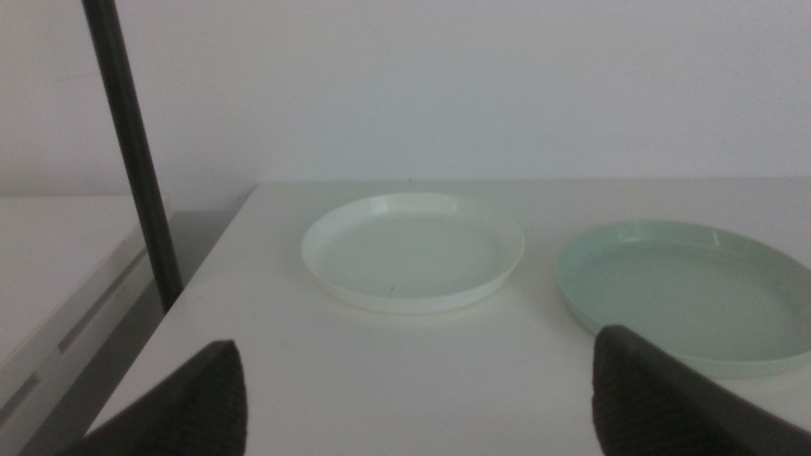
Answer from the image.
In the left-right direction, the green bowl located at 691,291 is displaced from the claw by 22.2 cm right.
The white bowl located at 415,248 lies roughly 40.2 cm from the fingertips.
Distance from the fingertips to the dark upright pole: 37.2 cm.
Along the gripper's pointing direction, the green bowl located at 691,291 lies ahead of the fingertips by 30.7 cm.
